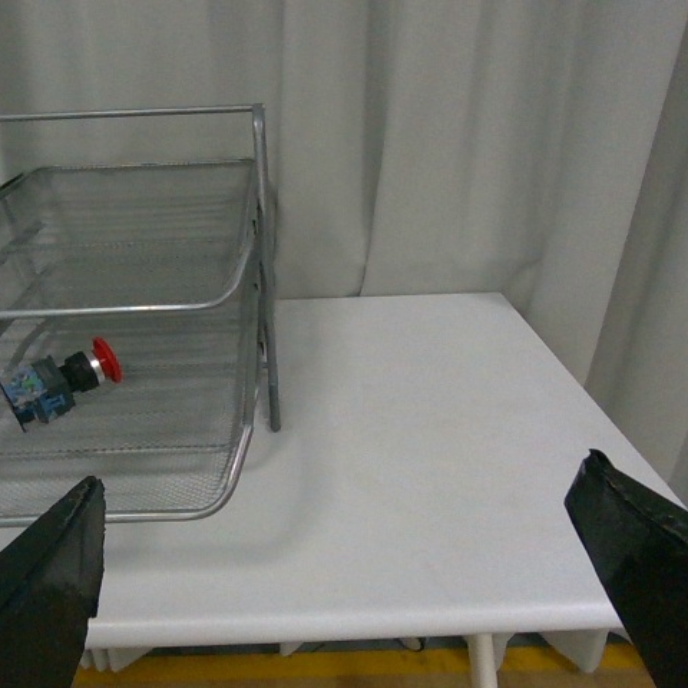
The side-to-side move that centers the gripper on the button at x=59, y=379 is 15.4 cm left.
The approach depth from the fingertips to the button at x=59, y=379 is about 25.7 cm.
